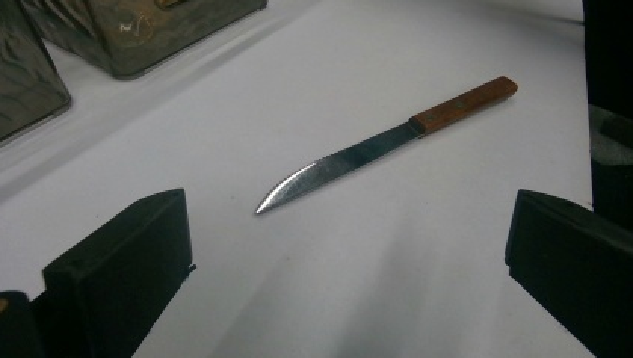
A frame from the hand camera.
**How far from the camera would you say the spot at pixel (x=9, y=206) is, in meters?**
0.137

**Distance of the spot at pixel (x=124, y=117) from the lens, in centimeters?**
17.8

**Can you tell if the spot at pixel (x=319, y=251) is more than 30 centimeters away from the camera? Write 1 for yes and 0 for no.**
0

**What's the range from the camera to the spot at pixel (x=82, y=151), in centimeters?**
16.0

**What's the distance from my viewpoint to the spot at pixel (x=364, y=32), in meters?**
0.277

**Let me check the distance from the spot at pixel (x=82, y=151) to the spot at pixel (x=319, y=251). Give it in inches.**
4.9

